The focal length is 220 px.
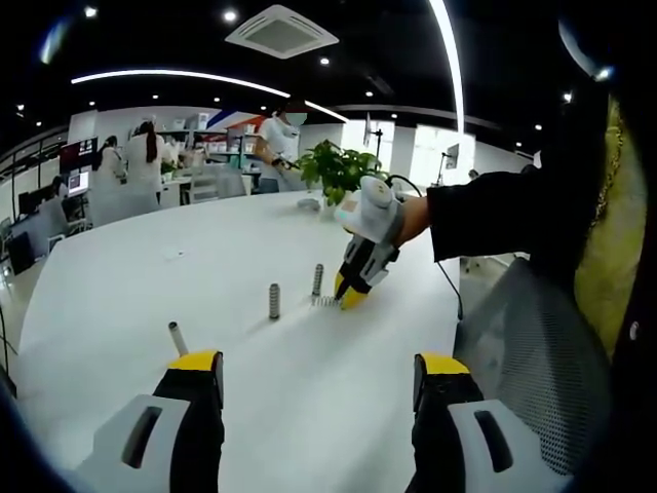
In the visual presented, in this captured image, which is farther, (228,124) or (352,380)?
(228,124)

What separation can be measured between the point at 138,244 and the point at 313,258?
518 mm

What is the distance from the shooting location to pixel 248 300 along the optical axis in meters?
0.338

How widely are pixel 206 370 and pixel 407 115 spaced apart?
6.131 m

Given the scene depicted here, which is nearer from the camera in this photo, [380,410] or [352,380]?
[380,410]

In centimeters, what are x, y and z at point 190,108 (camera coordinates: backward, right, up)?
(-361.9, -319.0, 358.3)

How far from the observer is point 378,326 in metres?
0.316

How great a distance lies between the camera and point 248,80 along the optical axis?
288.4 centimetres

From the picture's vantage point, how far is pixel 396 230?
0.910ft

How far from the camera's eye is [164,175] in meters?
2.492

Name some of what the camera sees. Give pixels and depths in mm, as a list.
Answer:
- bare pin (177,337): 184 mm

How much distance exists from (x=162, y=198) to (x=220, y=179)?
903 mm

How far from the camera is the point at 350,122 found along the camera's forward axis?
5.162 meters

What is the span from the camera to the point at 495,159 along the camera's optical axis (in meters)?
3.468

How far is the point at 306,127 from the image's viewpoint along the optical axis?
5824mm

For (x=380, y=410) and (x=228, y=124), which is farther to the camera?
(x=228, y=124)

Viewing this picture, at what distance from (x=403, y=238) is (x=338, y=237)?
41.0 cm

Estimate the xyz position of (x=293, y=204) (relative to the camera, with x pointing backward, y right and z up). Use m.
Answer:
(-1.131, -0.156, 0.274)
